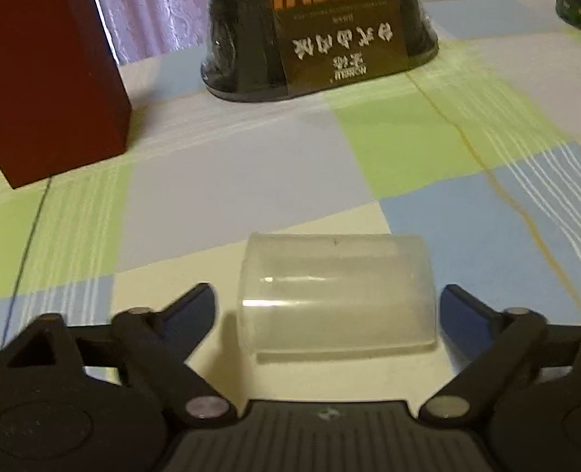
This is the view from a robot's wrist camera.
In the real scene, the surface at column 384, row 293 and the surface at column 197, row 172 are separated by 15 cm, point to point.
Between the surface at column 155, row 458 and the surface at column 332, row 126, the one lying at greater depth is the surface at column 332, row 126.
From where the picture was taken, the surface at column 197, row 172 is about 25 cm away.
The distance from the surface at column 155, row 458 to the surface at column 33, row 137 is 27 cm.
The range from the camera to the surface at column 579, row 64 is 28 cm.
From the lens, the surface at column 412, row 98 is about 27 cm away.
